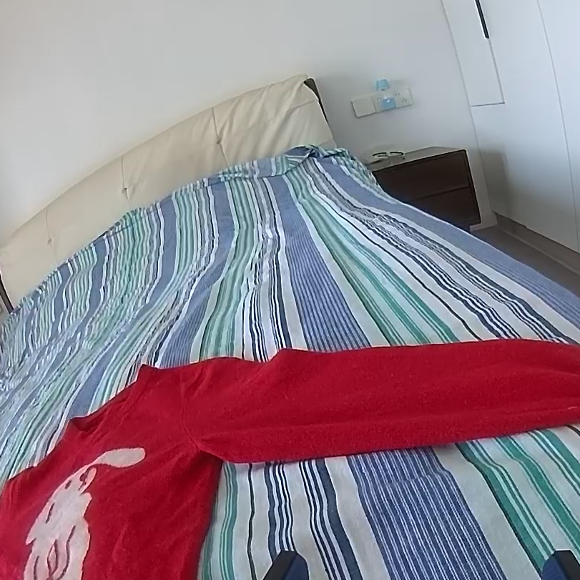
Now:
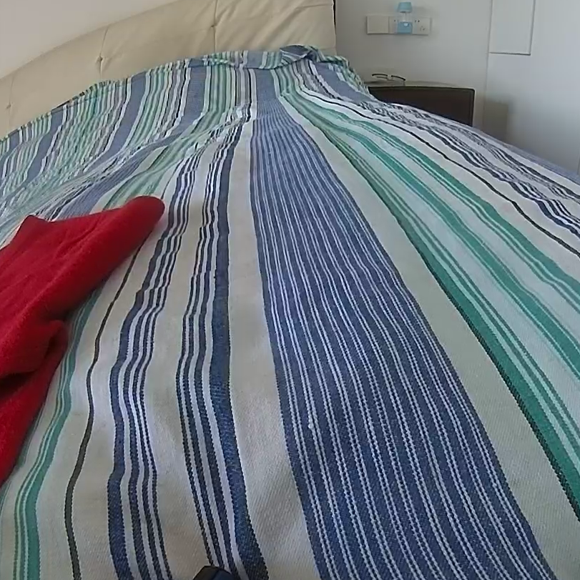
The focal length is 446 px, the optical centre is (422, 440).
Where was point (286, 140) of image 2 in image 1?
[317, 283]
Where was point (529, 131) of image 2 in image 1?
[524, 177]
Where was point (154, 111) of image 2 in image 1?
[191, 233]
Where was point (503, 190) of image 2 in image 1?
[457, 310]
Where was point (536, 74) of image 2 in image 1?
[515, 120]
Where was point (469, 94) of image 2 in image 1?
[462, 155]
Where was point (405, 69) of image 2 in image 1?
[401, 141]
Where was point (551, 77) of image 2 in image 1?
[528, 121]
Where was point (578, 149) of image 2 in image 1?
[569, 183]
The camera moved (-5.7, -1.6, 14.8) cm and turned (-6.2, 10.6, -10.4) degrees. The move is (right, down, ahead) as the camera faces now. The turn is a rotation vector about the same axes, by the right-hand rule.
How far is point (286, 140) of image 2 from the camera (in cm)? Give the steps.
In image 1: (317, 283)
Lens distortion: too large to triangulate
Estimated depth ≈ 29.5 cm
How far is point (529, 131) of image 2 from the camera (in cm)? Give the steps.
In image 1: (524, 177)
Lens distortion: too large to triangulate
Estimated depth ≈ 130.1 cm
